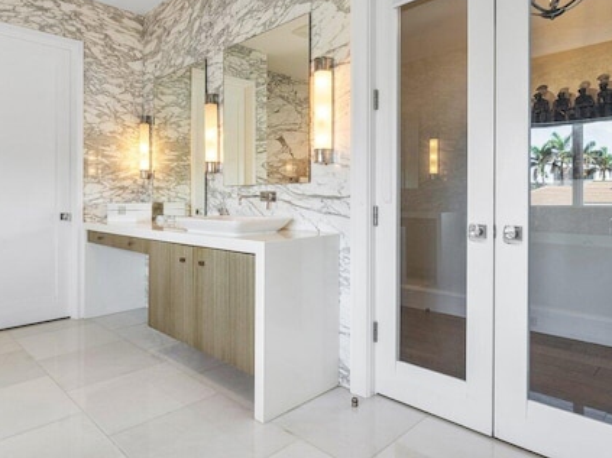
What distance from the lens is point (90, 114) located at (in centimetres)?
397

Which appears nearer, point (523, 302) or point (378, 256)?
point (523, 302)

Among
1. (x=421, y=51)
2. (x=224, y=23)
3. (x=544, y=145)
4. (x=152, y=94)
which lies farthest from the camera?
(x=152, y=94)

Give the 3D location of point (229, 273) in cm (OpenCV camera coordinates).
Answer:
(-41, 24, 235)

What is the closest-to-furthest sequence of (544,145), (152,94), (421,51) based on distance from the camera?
(544,145) → (421,51) → (152,94)

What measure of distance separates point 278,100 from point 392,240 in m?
1.25

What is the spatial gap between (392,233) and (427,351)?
0.64m

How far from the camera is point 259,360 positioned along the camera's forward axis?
7.27ft

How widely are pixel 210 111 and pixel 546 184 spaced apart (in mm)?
2457

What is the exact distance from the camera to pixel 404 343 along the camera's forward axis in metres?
2.44

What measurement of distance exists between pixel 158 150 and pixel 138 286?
1377 millimetres

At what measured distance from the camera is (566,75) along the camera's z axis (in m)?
1.86

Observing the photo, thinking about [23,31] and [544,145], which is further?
[23,31]

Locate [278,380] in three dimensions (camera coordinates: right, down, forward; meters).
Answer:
(-0.14, 0.77, 2.28)

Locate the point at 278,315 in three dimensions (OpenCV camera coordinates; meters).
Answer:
(-0.14, 0.44, 2.25)

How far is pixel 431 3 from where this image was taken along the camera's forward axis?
226 cm

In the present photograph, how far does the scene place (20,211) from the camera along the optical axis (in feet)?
12.0

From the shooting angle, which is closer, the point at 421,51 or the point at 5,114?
the point at 421,51

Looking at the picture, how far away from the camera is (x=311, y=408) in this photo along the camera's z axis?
7.81ft

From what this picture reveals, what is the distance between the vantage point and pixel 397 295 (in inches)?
95.8

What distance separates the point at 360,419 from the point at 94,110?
3.49 m

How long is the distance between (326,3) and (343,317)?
1.87 metres

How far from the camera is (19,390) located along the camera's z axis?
2517 mm
